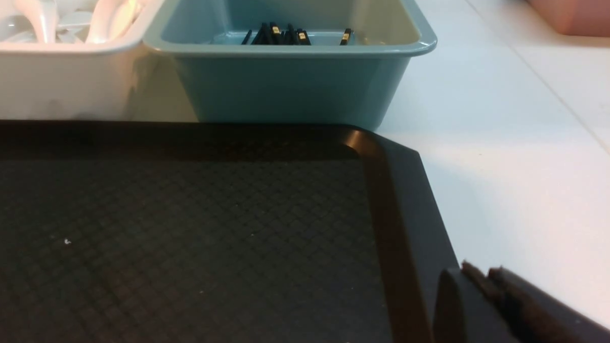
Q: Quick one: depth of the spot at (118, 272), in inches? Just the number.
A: 11.7
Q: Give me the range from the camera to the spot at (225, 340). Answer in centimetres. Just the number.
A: 25.8
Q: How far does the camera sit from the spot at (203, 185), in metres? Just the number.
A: 0.364
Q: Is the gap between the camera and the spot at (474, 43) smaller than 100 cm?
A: Yes
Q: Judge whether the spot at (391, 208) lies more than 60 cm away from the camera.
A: No
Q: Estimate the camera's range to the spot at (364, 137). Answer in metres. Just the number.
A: 0.393
